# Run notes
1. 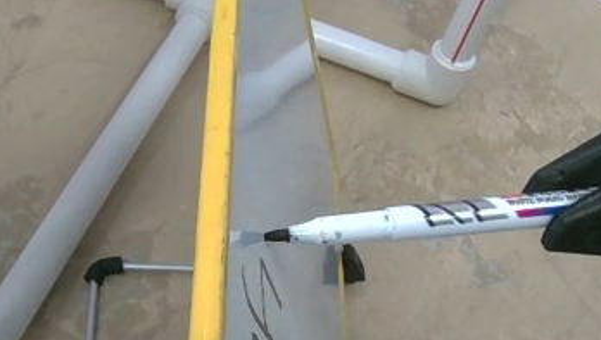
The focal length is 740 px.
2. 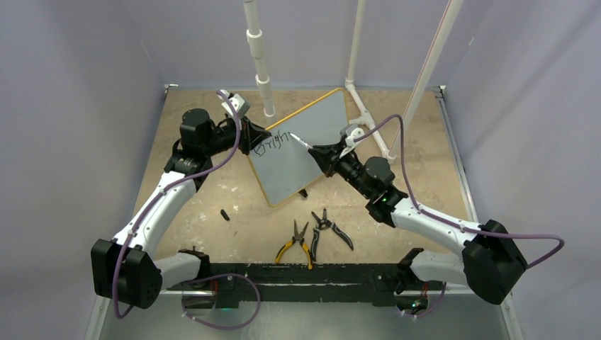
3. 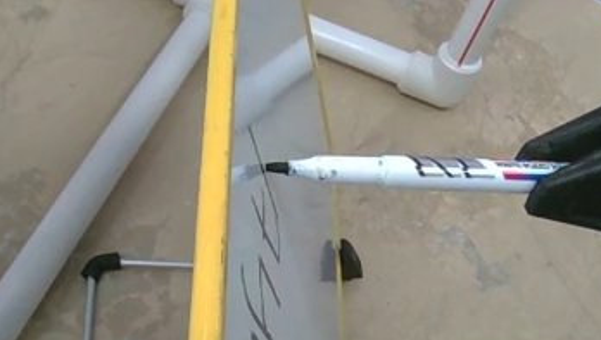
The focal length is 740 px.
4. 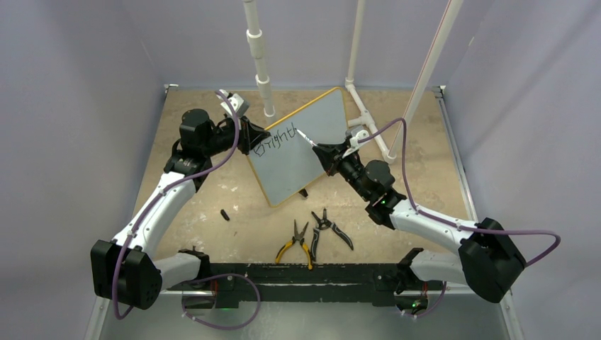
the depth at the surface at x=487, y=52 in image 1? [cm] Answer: 65.1
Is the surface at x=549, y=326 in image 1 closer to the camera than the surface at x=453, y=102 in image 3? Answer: yes
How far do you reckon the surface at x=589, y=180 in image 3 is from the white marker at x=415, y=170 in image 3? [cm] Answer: 5.1
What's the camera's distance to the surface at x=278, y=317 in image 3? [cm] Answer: 19.8
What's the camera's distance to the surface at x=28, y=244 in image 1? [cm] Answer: 42.8
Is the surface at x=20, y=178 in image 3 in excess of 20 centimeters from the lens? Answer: yes
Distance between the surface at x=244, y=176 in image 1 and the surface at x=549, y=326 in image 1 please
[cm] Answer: 36.8
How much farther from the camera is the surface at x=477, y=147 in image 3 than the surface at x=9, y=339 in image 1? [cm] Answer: 19.2
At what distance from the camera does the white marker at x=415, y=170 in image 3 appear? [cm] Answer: 22.5
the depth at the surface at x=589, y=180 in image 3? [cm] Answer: 22.3
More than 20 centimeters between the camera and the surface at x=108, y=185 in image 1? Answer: yes
